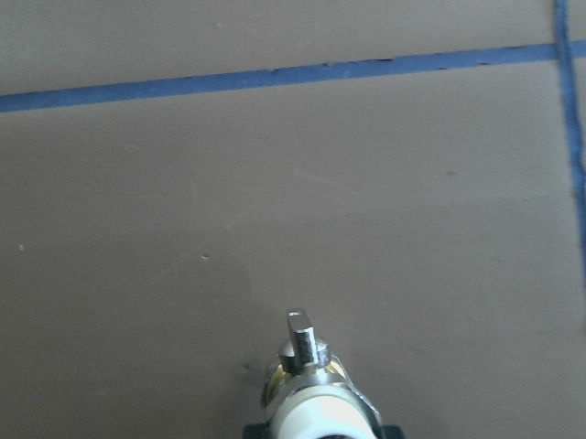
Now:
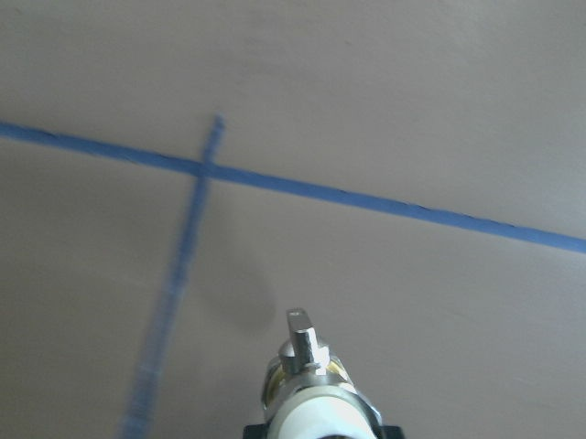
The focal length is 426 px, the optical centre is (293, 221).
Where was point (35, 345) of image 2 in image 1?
[474, 294]
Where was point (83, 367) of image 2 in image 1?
[532, 303]
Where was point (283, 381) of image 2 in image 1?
moved
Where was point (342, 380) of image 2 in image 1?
moved
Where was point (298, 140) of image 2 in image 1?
out of view
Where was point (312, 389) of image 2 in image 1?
moved
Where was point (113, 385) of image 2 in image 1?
[569, 313]
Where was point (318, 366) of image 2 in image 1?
moved
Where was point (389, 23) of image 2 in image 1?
out of view
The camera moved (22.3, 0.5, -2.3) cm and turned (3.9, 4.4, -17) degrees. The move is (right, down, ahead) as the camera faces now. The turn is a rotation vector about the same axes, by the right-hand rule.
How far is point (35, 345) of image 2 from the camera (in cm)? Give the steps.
In image 1: (474, 294)
Lens distortion: small
With the camera's turn undone = (474, 294) rotated by (-3.9, -4.4, 17) degrees = (407, 366)
Parallax in x = 407 - 35 = 372 px
Pixels from centre = 407 - 293 = 114 px
Depth = (focal length * move right - pixels from centre * move ahead) / parallax = (426 * 22.3 - 114 * (-2.3)) / 372 = (9499.8 - (-262.2)) / 372 = 9762 / 372 = 26.2 cm
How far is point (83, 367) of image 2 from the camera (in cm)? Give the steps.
In image 1: (532, 303)
Lens distortion: small
With the camera's turn undone = (532, 303) rotated by (-3.9, -4.4, 17) degrees = (458, 391)
Parallax in x = 458 - 83 = 375 px
Pixels from centre = 458 - 293 = 165 px
Depth = (focal length * move right - pixels from centre * move ahead) / parallax = (426 * 22.3 - 165 * (-2.3)) / 375 = (9499.8 - (-379.5)) / 375 = 9879.3 / 375 = 26.3 cm
